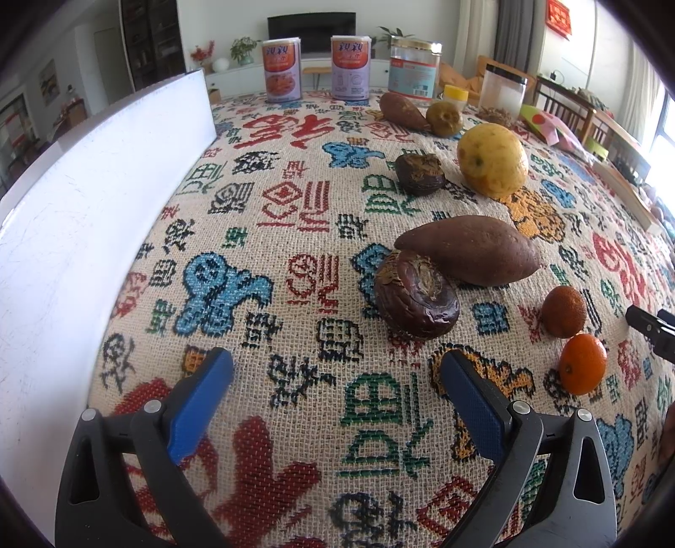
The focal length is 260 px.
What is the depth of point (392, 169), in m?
0.217
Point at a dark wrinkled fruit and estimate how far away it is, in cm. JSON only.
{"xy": [416, 301], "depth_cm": 10.5}
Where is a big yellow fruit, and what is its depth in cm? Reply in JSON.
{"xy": [490, 154], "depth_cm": 16.1}
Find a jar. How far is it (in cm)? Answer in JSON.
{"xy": [409, 76], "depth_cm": 32.0}
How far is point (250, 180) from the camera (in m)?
0.205
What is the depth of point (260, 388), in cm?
10.7
